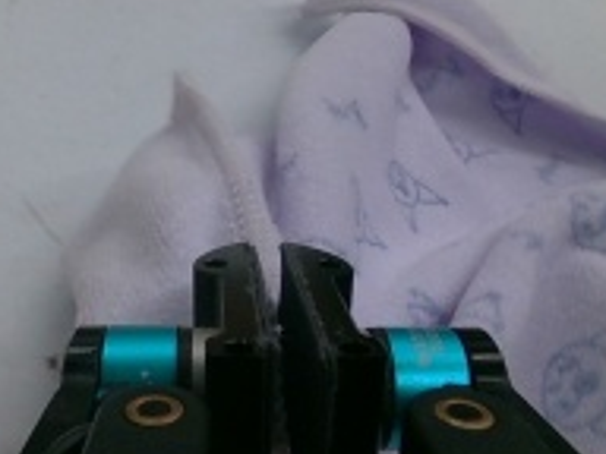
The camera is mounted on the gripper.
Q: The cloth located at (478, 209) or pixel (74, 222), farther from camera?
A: The cloth located at (478, 209) is more distant.
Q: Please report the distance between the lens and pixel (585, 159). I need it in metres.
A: Somewhere near 0.286 metres.
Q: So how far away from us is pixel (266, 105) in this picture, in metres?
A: About 0.257 metres from the camera.
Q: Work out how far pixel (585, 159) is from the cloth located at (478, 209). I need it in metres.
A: It comes to 0.070 metres.
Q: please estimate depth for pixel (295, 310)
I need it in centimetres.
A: 9.5 centimetres.
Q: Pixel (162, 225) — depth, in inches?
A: About 5.8 inches from the camera.
